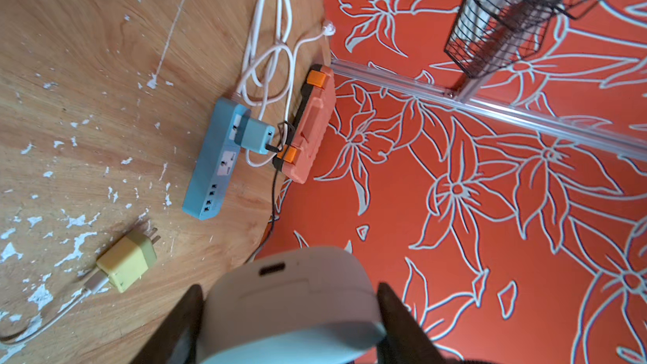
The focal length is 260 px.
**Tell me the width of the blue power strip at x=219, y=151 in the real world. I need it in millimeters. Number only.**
52

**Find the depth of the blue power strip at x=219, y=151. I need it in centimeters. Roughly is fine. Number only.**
35

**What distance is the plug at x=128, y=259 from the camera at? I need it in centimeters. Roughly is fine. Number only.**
27

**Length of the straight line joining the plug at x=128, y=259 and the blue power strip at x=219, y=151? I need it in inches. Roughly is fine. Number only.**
6

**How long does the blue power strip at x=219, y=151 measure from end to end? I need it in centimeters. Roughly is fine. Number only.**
15

